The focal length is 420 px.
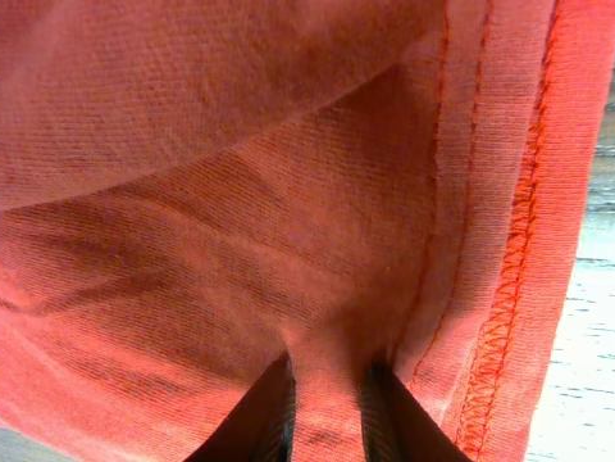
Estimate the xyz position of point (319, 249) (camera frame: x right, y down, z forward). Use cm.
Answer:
(0.3, 0.4, 8.6)

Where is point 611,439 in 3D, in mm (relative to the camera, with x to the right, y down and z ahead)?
(65, 45, 85)

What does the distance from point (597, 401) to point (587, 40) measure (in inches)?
2.77

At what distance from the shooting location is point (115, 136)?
0.088 m

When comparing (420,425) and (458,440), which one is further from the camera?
(458,440)

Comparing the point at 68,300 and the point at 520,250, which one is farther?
the point at 68,300

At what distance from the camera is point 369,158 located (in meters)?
0.076

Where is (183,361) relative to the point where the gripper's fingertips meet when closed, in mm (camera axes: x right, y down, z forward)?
(-36, -1, 14)

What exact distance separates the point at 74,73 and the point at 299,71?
0.155 ft

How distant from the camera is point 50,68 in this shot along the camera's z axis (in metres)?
0.087

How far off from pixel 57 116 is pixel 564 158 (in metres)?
0.100

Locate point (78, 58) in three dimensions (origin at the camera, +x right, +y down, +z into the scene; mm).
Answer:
(-45, -34, 84)

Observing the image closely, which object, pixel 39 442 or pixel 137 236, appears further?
pixel 39 442

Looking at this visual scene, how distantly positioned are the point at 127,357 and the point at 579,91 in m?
0.118

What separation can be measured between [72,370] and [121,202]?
5.7 cm

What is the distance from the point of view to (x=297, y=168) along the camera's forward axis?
81mm

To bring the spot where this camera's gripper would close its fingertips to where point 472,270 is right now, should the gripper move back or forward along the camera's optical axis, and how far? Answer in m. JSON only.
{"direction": "back", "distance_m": 0.017}

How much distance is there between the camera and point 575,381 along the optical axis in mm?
82

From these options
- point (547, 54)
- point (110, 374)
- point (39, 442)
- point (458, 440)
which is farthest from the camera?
point (39, 442)

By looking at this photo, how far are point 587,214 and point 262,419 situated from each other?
6.4 centimetres

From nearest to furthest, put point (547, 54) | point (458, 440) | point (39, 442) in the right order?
point (547, 54)
point (458, 440)
point (39, 442)

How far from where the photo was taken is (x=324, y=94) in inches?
2.91

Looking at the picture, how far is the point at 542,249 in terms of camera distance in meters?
0.073

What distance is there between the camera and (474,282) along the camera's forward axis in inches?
3.09

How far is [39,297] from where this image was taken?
116 millimetres

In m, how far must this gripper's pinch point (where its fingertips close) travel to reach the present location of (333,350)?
0.007

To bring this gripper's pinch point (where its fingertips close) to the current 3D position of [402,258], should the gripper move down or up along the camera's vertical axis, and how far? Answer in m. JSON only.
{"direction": "up", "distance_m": 0.029}
